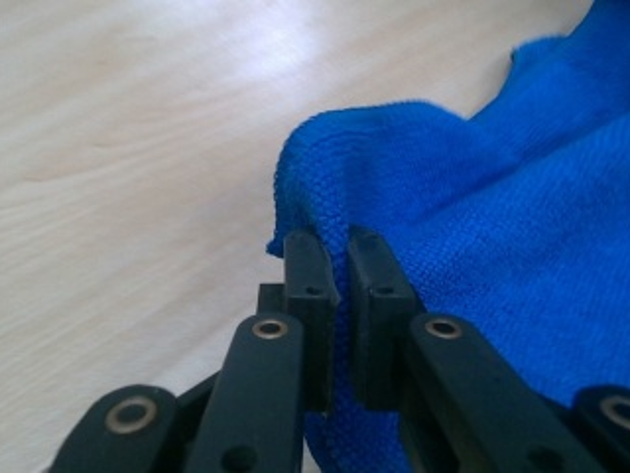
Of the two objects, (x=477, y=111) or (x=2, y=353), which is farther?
(x=477, y=111)

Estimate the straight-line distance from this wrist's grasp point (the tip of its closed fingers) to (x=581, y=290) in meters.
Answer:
0.07

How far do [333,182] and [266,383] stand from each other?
0.05 meters

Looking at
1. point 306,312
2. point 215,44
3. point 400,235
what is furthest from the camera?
point 215,44

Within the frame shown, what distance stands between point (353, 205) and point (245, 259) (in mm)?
60

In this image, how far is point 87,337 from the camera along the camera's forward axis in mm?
135

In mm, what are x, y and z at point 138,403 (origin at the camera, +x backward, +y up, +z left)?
(-58, -23, 25)

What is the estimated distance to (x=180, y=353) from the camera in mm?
132

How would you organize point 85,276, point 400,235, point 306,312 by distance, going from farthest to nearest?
point 85,276 > point 400,235 > point 306,312

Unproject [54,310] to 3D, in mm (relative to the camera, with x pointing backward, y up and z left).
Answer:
(-139, -25, 89)

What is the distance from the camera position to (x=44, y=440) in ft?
0.39

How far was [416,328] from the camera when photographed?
0.230 ft

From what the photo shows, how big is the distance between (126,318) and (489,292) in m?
0.11

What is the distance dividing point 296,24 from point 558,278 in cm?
17.5

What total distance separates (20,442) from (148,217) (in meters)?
0.08

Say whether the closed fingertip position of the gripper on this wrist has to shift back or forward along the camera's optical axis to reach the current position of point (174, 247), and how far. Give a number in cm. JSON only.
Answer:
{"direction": "forward", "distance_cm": 3.8}

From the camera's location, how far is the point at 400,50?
0.21 m

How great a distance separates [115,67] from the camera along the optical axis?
20.4 centimetres

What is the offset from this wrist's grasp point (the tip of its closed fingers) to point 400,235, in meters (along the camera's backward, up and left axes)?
(-0.009, 0.008, -0.022)

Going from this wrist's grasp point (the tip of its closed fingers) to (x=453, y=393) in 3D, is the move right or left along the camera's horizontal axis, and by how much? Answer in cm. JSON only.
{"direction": "right", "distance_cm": 1.6}

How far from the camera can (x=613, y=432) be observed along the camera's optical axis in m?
0.06

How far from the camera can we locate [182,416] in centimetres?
6.1

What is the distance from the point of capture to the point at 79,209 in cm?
16.0

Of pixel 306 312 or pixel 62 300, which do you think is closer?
pixel 306 312

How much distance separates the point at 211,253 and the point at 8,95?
0.14 metres

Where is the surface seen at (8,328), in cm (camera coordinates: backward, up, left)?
(-13.6, -3.1, 10.3)
